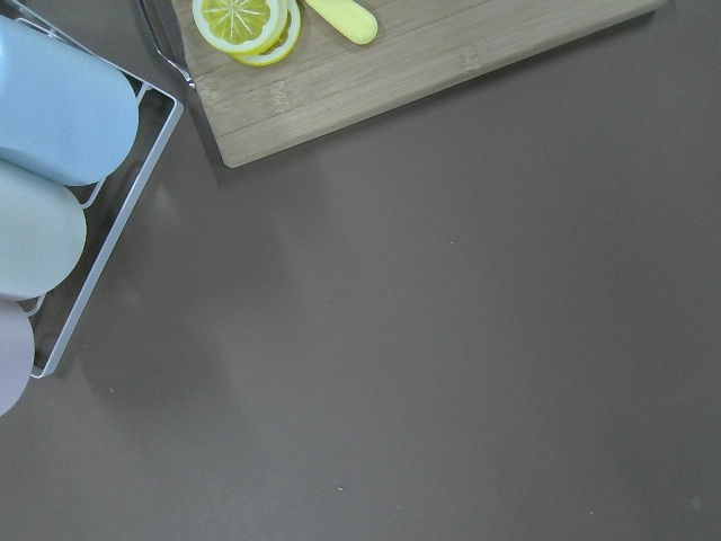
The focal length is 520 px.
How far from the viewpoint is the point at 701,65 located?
37.3 centimetres

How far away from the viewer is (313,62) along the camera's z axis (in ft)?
1.188

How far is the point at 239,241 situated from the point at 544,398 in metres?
0.253

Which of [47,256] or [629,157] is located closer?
[47,256]

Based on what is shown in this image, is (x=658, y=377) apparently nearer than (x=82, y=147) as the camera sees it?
No

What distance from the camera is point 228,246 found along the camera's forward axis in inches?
15.22

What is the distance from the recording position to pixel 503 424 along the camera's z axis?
15.30 inches

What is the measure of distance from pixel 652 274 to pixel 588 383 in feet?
0.303

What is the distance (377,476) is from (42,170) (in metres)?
0.298

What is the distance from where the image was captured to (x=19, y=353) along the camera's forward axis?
0.964 ft

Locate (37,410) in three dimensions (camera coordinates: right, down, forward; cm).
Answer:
(-24.5, 10.4, 39.6)

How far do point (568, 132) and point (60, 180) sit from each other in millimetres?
333

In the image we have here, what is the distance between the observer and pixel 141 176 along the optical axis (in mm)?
380

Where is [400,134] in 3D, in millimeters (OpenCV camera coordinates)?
(29, -101, 380)

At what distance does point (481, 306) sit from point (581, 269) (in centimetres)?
7.7

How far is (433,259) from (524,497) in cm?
19.1

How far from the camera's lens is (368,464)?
392 mm

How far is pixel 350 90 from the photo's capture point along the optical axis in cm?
36.3

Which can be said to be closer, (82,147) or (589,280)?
(82,147)

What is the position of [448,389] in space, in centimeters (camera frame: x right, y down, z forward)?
(6.5, 8.6, 38.8)

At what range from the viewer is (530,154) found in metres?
0.379
